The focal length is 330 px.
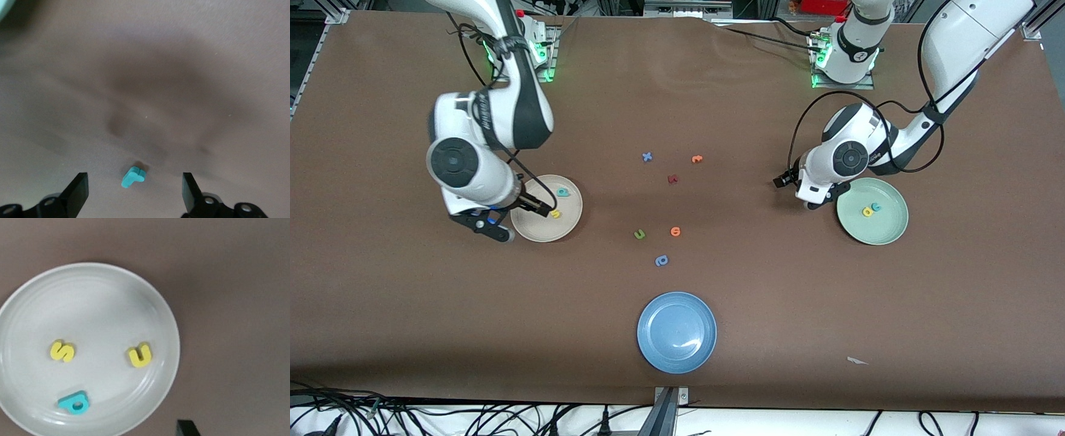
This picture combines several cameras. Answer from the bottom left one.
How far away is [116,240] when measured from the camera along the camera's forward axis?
0.33 m

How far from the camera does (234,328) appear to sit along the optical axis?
40.2 centimetres

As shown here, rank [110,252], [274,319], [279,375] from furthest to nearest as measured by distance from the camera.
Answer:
[279,375]
[274,319]
[110,252]

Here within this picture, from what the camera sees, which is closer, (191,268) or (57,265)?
(57,265)

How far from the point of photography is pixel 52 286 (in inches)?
12.38

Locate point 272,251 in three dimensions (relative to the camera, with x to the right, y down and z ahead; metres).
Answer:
(0.141, -0.085, 0.384)

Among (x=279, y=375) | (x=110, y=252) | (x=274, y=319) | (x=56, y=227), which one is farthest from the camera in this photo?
(x=279, y=375)

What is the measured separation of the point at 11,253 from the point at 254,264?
26.2cm

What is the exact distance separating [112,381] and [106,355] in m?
0.03

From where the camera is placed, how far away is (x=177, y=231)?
13.60 inches

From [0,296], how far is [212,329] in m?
0.24

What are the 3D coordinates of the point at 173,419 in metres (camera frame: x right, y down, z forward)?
(0.033, 0.113, 0.420)

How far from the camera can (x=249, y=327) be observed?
407mm

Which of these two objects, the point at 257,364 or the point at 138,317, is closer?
the point at 138,317

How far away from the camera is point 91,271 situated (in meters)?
0.31

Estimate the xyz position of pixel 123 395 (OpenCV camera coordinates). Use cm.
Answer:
(-2.5, 7.8, 38.2)

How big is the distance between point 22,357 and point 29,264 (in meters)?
0.10

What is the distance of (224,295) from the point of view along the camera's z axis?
385 millimetres

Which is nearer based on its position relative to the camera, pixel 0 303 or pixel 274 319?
pixel 0 303

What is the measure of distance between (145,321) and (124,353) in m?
0.04

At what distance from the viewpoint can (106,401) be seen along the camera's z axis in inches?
14.96

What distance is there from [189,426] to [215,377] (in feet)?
0.92

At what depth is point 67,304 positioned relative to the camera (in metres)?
0.33
